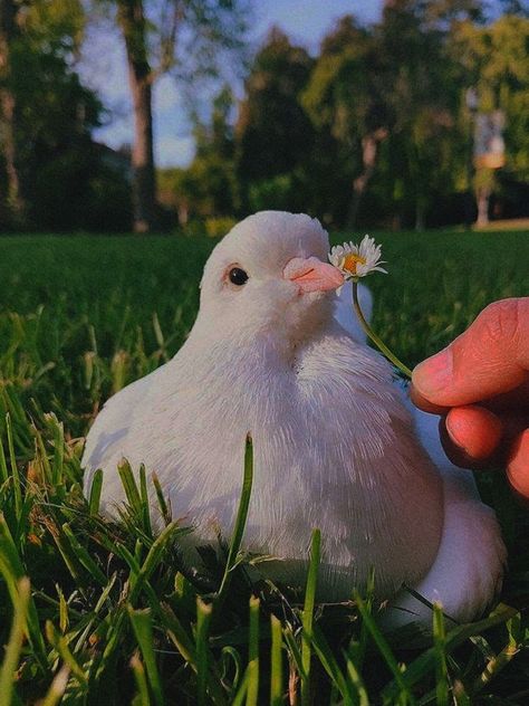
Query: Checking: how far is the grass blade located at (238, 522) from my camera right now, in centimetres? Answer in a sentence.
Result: Measured from the camera, the grass blade located at (238, 522) is 33.7 cm away.
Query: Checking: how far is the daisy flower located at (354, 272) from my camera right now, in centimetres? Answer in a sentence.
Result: Measured from the camera, the daisy flower located at (354, 272) is 35.3 cm away.
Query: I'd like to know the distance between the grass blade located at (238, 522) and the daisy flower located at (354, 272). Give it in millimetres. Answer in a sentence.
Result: Taking depth into account, the grass blade located at (238, 522) and the daisy flower located at (354, 272) are 94 mm apart.
